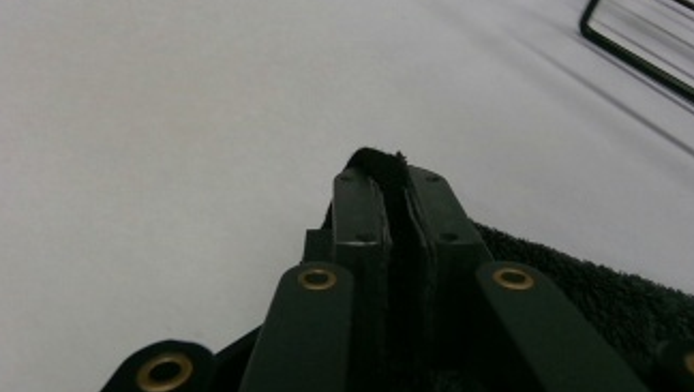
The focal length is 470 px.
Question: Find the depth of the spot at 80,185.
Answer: Looks like 16.0 cm.

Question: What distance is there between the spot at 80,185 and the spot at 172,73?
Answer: Best guess: 5.7 cm.

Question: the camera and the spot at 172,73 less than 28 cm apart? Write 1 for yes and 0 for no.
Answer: 1

